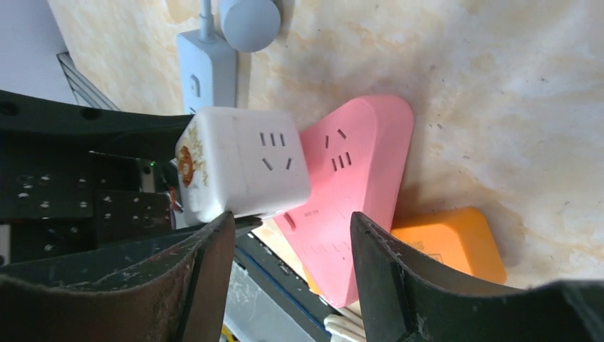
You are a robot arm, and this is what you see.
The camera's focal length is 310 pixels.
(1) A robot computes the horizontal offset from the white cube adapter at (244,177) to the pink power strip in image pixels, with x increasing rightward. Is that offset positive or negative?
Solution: positive
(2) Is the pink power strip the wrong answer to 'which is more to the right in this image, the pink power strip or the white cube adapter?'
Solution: no
